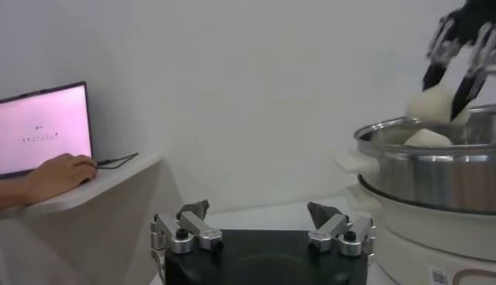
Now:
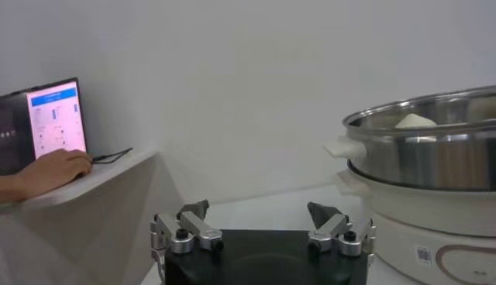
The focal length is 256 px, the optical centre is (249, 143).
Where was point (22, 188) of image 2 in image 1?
[27, 193]
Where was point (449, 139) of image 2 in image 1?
[467, 159]
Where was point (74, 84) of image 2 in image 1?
[82, 87]
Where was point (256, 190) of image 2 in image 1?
[260, 199]
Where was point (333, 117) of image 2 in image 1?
[341, 127]
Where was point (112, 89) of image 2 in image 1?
[119, 94]
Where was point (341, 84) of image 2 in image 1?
[349, 95]
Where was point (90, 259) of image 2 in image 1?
[91, 264]
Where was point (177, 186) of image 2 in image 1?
[181, 192]
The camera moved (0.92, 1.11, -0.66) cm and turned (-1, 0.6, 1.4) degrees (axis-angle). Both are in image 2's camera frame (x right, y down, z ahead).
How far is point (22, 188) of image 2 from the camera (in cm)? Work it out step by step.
Same point in image 1: (27, 193)
Lens distortion: small
Corrected for the turn = (27, 193) rotated by (1, -0.6, -1.4) degrees = (24, 194)
Shift in y = 194 − 188 = 6 px, too small to triangulate
Depth by eye ≈ 46.1 cm
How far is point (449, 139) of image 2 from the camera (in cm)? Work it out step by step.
Same point in image 1: (467, 159)
Lens distortion: small
Corrected for the turn = (467, 159) rotated by (1, -0.6, -1.4) degrees = (463, 149)
Shift in x = 463 − 449 = 14 px
Pixels from centre = 463 − 249 = 214 px
Depth = (focal length × move right − pixels from centre × move ahead) / shift = (256 × 0.92 − 214 × (-0.66)) / 14 = (235.52 − (-141.24)) / 14 = 376.76 / 14 = 26.9 cm
